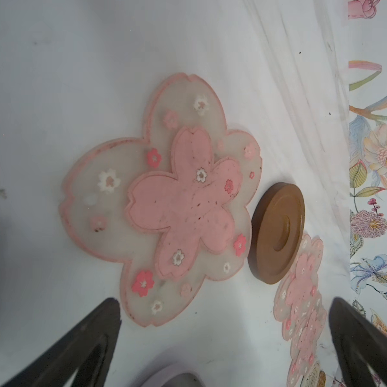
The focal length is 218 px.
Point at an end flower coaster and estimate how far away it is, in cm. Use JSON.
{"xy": [173, 204], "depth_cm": 14.4}
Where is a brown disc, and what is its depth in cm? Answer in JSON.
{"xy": [278, 234], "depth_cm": 24.7}
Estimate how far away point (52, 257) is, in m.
0.10
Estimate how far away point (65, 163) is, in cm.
9.9
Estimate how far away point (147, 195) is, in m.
0.13
